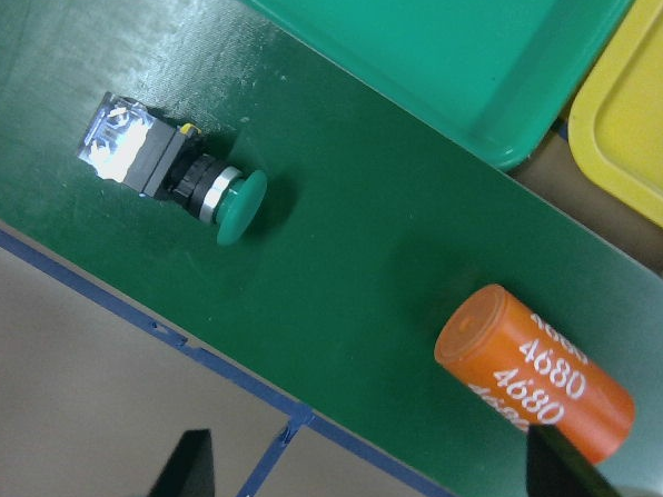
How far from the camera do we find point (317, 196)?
0.251 metres

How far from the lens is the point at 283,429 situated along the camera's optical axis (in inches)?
13.21

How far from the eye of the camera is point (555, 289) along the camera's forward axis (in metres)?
0.258

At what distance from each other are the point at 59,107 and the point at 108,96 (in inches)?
1.12

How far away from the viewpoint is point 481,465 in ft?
0.881

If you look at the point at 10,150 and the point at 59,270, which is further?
the point at 59,270

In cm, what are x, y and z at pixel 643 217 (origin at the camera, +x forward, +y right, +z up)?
(32.2, 19.4, 1.9)

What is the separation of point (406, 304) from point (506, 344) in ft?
0.182

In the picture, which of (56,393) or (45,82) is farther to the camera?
(56,393)

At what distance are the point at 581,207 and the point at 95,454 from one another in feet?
1.149

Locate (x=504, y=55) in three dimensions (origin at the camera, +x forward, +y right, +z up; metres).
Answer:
(0.309, 0.103, 0.115)

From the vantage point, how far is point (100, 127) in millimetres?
221

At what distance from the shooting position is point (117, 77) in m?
0.244

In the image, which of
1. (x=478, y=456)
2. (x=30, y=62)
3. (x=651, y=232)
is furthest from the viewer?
(x=651, y=232)

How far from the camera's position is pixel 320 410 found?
26.3 cm

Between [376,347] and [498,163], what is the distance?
125mm

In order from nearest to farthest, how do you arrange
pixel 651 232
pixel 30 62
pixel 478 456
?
pixel 30 62
pixel 478 456
pixel 651 232

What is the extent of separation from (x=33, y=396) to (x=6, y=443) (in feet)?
0.127

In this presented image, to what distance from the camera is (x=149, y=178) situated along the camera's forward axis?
0.218 meters

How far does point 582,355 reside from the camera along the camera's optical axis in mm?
237

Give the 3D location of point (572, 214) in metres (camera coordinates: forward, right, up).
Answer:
(0.322, 0.149, 0.021)

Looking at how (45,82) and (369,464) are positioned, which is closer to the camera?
(45,82)

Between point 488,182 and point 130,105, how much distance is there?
167 mm
